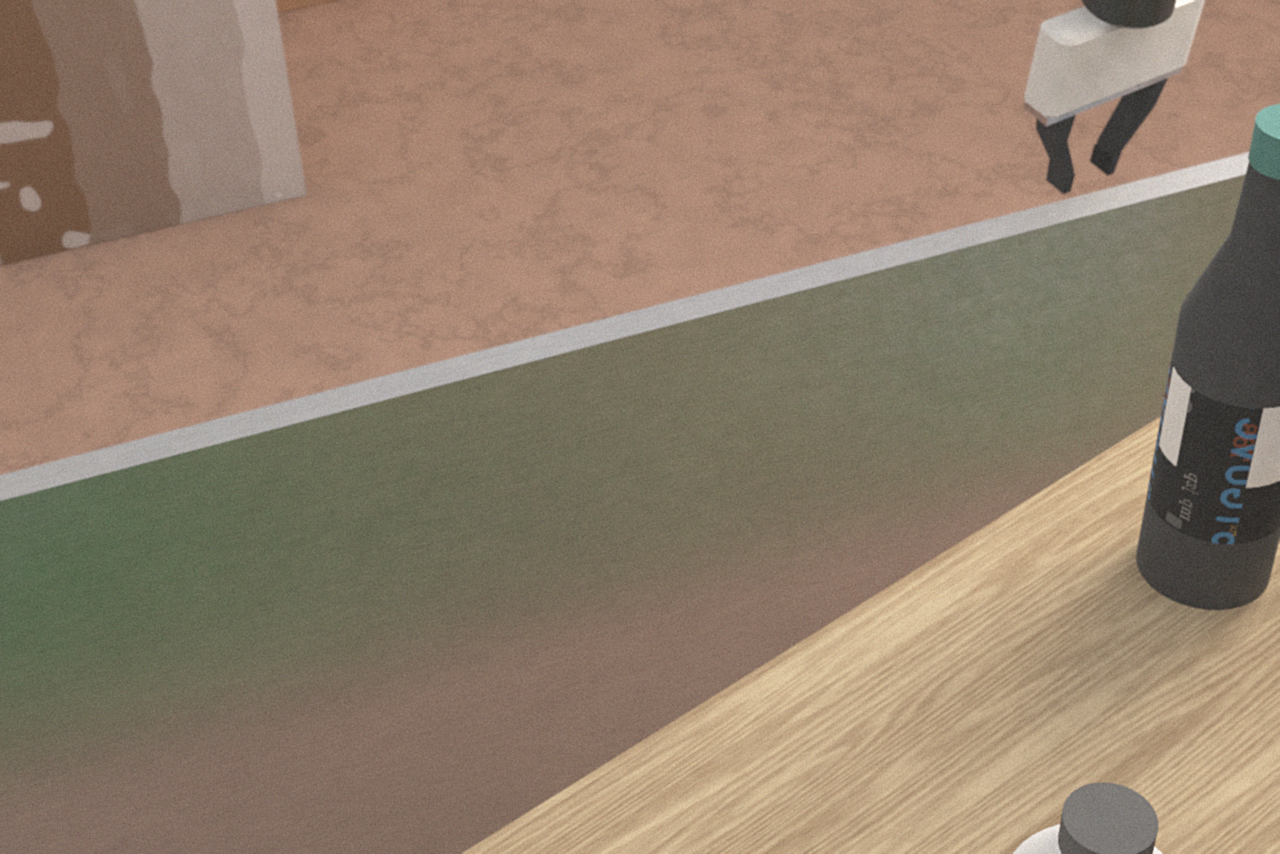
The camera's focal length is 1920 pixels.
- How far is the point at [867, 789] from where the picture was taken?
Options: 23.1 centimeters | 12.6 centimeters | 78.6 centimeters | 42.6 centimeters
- 78.6 centimeters
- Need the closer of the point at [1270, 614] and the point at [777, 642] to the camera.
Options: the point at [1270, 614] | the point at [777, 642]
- the point at [1270, 614]
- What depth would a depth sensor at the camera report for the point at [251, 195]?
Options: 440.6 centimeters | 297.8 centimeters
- 297.8 centimeters
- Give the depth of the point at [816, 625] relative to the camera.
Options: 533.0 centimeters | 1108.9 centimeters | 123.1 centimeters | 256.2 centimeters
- 123.1 centimeters
